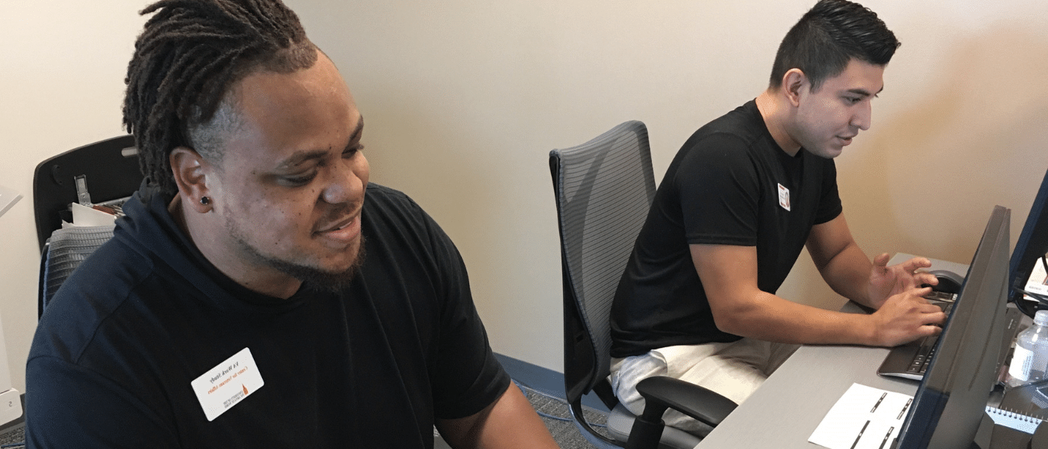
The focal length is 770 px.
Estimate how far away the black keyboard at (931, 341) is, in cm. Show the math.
Endpoints: (953, 293), (916, 380)
Real size ~ 17.2 cm
Size in pixels = sqrt((953 - 916)**2 + (380 - 293)**2) = 95 px
Distance from the camera = focal length * real size / size in pixels = 770 * 17.2 / 95 = 139.4 cm
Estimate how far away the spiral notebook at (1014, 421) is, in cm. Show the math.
Endpoints: (985, 407), (1043, 421)
Real size ~ 8.9 cm
Size in pixels = sqrt((1043 - 985)**2 + (421 - 407)**2) = 60 px
Distance from the camera = focal length * real size / size in pixels = 770 * 8.9 / 60 = 114.2 cm
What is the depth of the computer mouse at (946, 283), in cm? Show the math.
Endpoints: (929, 272), (963, 278)
Real size ~ 7.8 cm
Size in pixels = sqrt((963 - 929)**2 + (278 - 272)**2) = 35 px
Distance from the camera = focal length * real size / size in pixels = 770 * 7.8 / 35 = 171.6 cm
